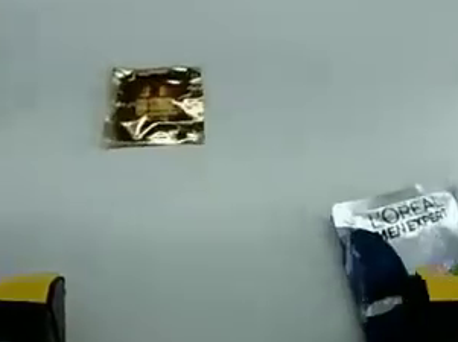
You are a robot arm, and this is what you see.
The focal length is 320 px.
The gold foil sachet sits twenty-one centimetres from the camera.
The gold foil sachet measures six centimetres across.
